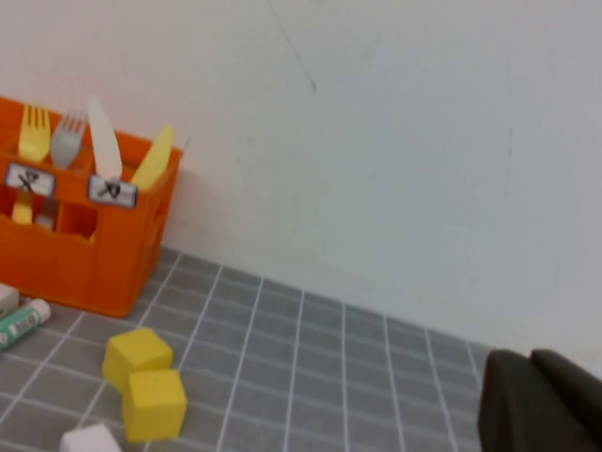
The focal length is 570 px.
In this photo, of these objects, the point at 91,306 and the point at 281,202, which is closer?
the point at 91,306

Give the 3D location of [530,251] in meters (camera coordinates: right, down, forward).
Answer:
(0.268, 0.015, 0.664)

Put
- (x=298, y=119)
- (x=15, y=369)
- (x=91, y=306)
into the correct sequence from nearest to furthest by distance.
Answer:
1. (x=15, y=369)
2. (x=91, y=306)
3. (x=298, y=119)

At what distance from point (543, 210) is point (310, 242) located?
26.3cm

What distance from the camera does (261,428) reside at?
468 millimetres

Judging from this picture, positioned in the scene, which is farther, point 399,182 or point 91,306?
point 399,182

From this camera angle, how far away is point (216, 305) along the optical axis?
609 millimetres

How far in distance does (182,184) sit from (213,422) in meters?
0.295

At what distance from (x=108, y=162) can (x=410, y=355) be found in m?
0.379

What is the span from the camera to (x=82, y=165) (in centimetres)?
55.0

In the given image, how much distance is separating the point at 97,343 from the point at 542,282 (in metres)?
0.498

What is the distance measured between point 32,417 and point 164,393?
0.303 ft

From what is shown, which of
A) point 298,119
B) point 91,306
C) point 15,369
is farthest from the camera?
point 298,119

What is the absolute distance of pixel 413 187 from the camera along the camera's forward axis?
64.0 cm

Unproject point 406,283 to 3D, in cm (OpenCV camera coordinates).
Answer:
(13.1, 5.4, 69.1)

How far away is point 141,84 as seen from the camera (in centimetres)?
61.7

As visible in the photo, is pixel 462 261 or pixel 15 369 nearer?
pixel 15 369

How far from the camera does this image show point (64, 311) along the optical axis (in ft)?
1.714

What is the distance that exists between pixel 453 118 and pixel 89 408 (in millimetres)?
445

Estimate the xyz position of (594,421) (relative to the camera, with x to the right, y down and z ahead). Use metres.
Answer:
(0.046, 0.028, 0.089)

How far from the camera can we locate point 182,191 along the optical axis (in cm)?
65.8

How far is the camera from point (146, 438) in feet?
1.376

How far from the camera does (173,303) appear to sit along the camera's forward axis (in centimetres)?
58.7
